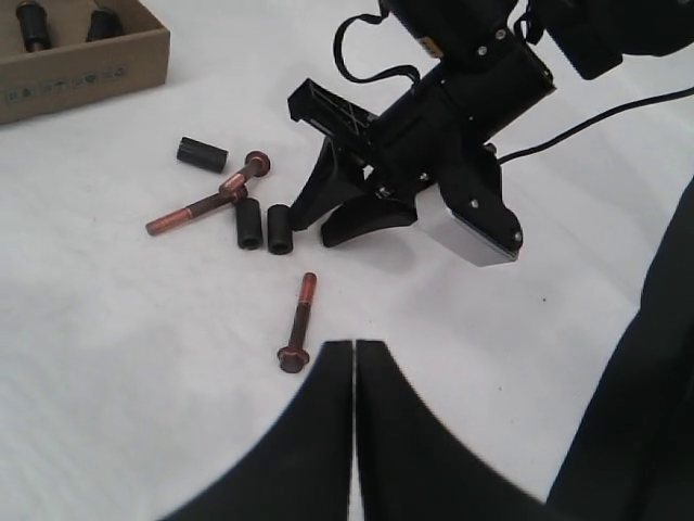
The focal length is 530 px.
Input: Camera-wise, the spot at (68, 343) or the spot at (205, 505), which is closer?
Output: spot at (205, 505)
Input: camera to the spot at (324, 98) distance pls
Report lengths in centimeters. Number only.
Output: 31.9
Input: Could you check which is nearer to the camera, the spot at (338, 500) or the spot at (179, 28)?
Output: spot at (338, 500)
